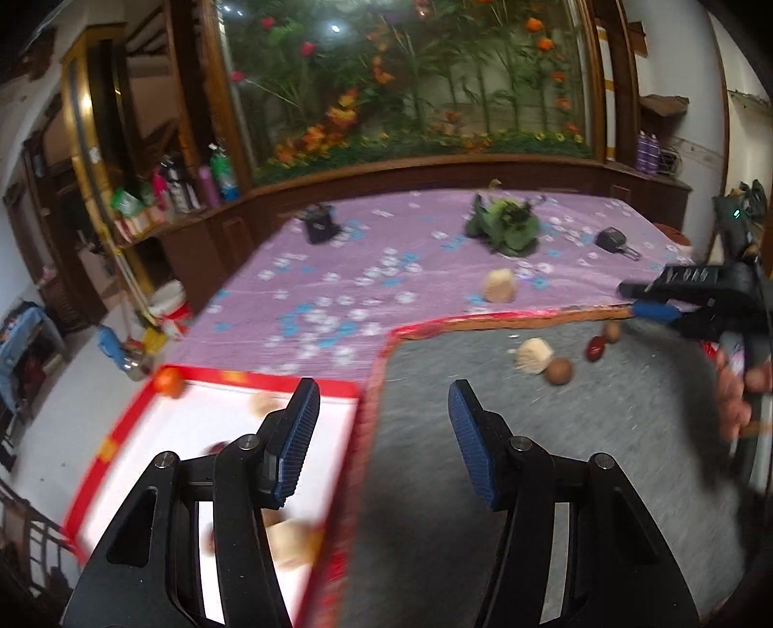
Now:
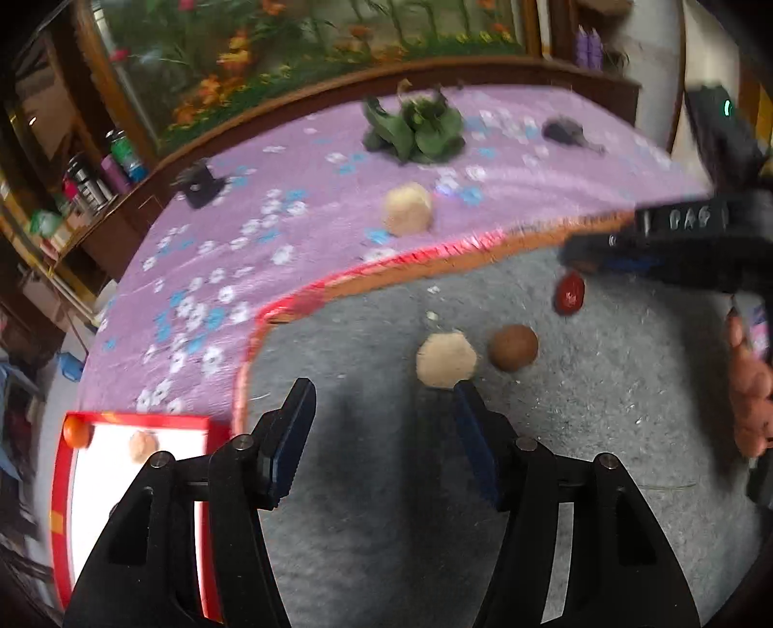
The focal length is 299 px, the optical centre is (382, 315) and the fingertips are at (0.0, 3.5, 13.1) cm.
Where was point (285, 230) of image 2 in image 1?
[405, 281]
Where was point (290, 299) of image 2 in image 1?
[417, 326]
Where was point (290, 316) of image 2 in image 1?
[417, 336]
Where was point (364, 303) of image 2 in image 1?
[469, 336]
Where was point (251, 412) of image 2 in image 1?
[385, 388]
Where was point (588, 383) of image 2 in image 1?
[600, 402]
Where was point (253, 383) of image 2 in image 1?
[389, 371]
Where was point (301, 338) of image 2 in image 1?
[427, 350]
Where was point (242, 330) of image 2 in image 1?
[374, 340]
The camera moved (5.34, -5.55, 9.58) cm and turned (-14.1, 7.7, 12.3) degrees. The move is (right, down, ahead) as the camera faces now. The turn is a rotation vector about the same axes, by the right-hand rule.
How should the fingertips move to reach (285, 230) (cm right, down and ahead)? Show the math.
In image 1: (405, 281)
Lens distortion: too large to triangulate
Depth: about 27.0 cm
Right of the camera: about -9.4 cm
Down from the camera: about -8.3 cm
Offset = (right, down, depth) - fingertips = (-9.4, -8.3, 27.0) - (0.0, 3.5, 13.1) = (-9.4, -11.8, 13.9) cm
Is that point where the fingertips would close? no
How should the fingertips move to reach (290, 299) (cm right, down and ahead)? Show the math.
In image 1: (417, 326)
Lens distortion: small
Without the rotation = (417, 326) rotated by (14.1, -7.7, -12.3) degrees = (371, 249)
Shift in x = 371 - 290 = 81 px
Pixels from centre = 371 - 382 = -11 px
Depth = (focal length * move right - pixels from centre * move ahead) / shift = (299 * 5.34 - (-11) * 9.58) / 81 = (1596.66 - (-105.38)) / 81 = 1702.04 / 81 = 21.0 cm
Right of the camera: about -6.7 cm
Down from the camera: about -1.2 cm
Offset = (right, down, depth) - fingertips = (-6.7, -1.2, 21.0) - (0.0, 3.5, 13.1) = (-6.7, -4.7, 7.9) cm
Is that point where the fingertips would close? no
